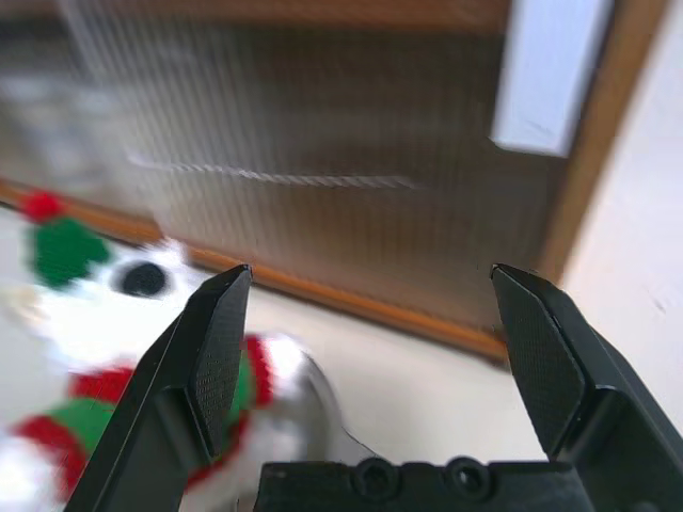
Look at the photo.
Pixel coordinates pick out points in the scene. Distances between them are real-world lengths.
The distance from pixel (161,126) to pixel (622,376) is 23 cm.
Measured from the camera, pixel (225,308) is 9 cm away.
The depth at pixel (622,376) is 7 cm.
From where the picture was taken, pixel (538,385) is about 8 cm away.
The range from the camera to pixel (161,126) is 23 cm.
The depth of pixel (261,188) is 22 cm.
